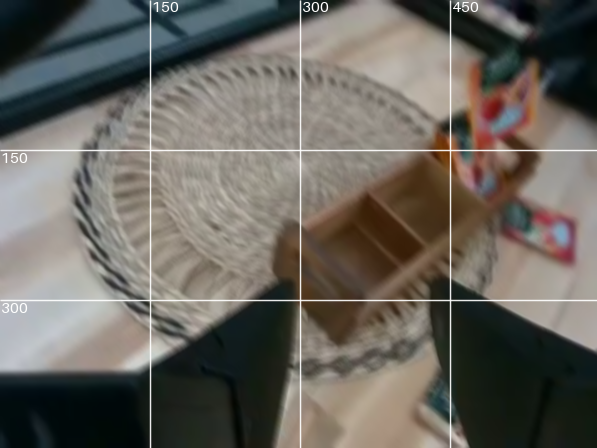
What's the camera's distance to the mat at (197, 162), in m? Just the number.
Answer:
0.362
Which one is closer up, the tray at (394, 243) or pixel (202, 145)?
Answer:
tray at (394, 243)
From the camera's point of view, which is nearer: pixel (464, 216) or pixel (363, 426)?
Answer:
pixel (363, 426)
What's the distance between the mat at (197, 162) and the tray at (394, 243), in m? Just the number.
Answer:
0.185
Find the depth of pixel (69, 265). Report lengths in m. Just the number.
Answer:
0.290
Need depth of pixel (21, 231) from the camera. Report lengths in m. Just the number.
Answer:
0.300
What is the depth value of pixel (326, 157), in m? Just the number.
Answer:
0.389
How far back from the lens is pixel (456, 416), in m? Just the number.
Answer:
0.260
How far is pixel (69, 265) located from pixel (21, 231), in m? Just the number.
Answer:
0.046
